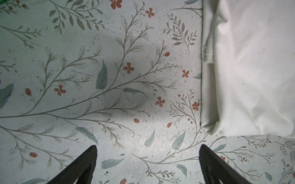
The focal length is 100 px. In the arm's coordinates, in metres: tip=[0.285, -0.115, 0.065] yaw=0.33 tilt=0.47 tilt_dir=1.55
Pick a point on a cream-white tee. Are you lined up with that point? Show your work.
Cream-white tee: at (247, 71)
Where the gripper would land: (140, 129)
Offset right in the picture: about 0.171 m
Offset up in the picture: about 0.079 m
Picture right, in the arm's axes = (cos(yaw), sin(yaw)) = (cos(0.33), sin(0.33)) = (0.946, 0.324)
Picture up, in the arm's axes = (-sin(yaw), cos(yaw)) = (-0.324, 0.946)
Move = offset right * picture right + offset up * picture up = 0.171 * (0.946, 0.324) + 0.079 * (-0.324, 0.946) = (0.136, 0.130) m
New position = tip + move = (0.285, -0.115) + (0.136, 0.130) = (0.421, 0.015) m
Length of the move = sqrt(0.136^2 + 0.130^2) = 0.188 m
Lined up (within 0.02 m)? 0.188 >= 0.02, so no
